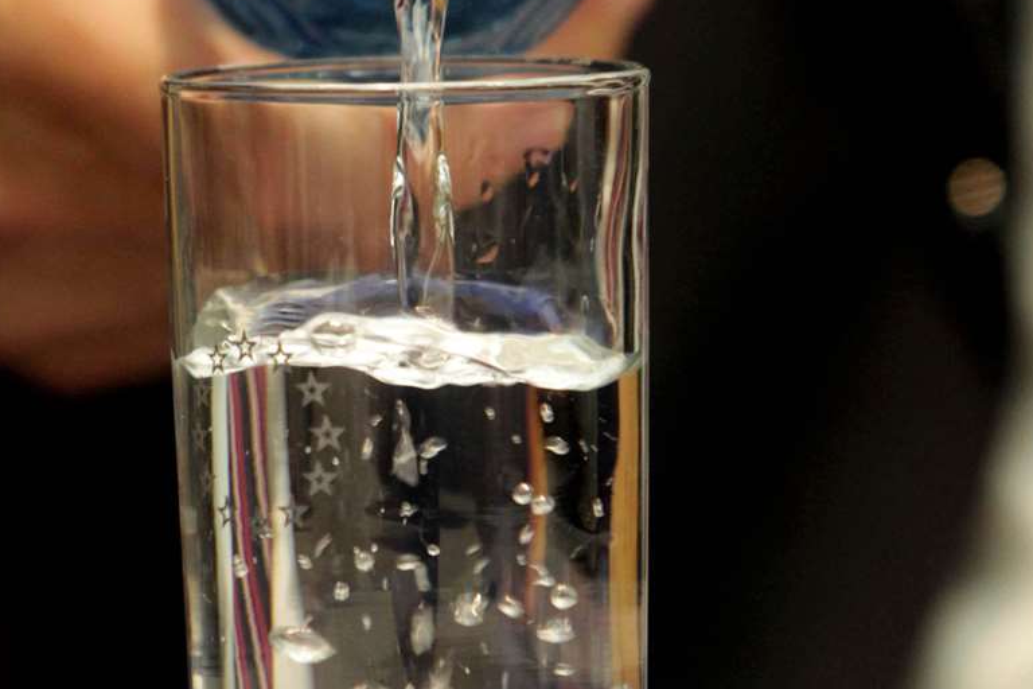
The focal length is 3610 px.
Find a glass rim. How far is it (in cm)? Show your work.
Position in the image: (389, 80)
Edge pixels: (160, 84), (647, 76)
Apparent size = sqrt((647 - 160)^2 + (84 - 76)^2) = 487 px
True size ≈ 6.4 cm
Depth = focal length * true size / apparent size = 3610 * 6.4 / 487 = 47.4 cm
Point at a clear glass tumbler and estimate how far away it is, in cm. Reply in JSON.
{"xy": [409, 483], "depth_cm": 46.2}
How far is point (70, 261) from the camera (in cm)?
78.5
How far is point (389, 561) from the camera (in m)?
0.46
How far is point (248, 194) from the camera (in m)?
0.47
